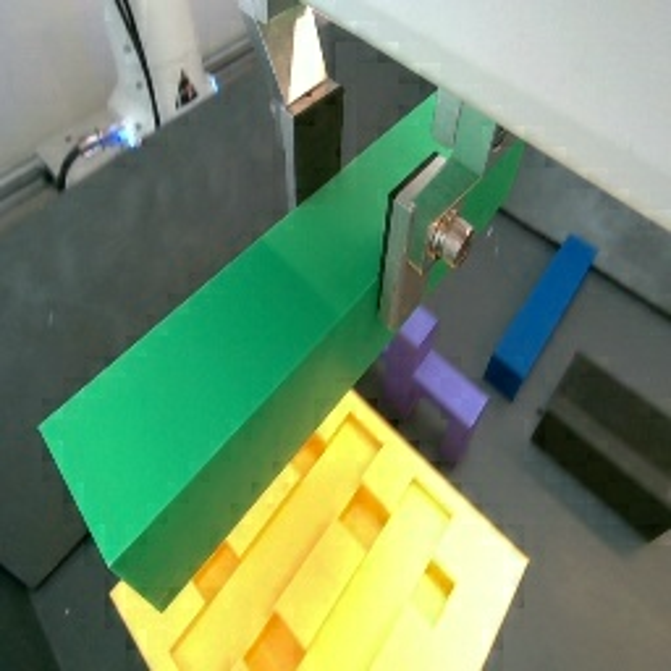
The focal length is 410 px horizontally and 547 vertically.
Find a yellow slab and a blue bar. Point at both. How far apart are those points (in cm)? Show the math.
Yellow slab: at (363, 556), depth ≈ 32.2 cm
Blue bar: at (530, 331), depth ≈ 44.7 cm
Gap across the image ≈ 23.7 cm
Depth gap = 44.7 − 32.2 = 12.5 cm
Distance = √(gap across the image² + depth gap²) = √(23.7² + 12.5²) = 26.8 cm
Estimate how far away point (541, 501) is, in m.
0.395
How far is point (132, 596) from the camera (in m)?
0.309
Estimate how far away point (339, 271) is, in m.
0.145
